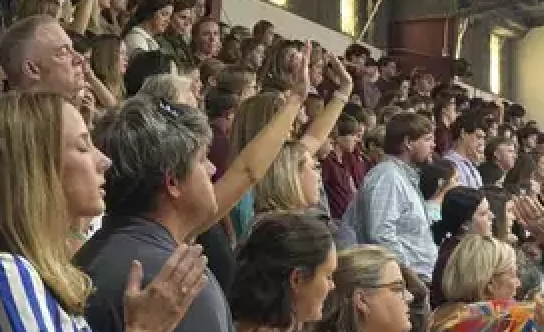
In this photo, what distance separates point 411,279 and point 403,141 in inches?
105

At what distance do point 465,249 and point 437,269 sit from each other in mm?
344

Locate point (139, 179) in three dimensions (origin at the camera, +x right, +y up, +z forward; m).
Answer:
(-0.28, -0.03, 3.35)

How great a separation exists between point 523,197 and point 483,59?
19407mm

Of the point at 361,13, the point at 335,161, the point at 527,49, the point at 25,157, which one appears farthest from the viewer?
the point at 527,49

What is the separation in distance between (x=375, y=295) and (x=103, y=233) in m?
1.31

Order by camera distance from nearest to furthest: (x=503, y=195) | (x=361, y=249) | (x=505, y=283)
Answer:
1. (x=361, y=249)
2. (x=505, y=283)
3. (x=503, y=195)

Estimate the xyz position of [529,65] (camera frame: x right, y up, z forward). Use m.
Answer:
(4.44, 1.75, 27.03)

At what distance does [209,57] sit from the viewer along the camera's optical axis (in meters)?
10.3

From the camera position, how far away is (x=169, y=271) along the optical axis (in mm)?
2744

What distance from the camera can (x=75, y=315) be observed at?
110 inches

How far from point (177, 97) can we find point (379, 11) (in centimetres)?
1644

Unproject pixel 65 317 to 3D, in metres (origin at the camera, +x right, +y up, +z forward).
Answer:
(-0.36, -0.26, 2.74)

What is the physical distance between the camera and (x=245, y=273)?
387cm

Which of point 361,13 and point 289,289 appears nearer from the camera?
point 289,289

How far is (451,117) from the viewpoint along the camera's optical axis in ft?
45.0

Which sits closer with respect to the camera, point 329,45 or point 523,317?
point 523,317

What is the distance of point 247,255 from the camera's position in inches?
154

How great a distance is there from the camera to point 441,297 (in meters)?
5.79

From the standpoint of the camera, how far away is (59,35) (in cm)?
470

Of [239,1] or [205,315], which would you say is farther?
[239,1]

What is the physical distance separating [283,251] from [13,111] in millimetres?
1091

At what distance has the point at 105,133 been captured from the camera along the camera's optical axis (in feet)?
11.2
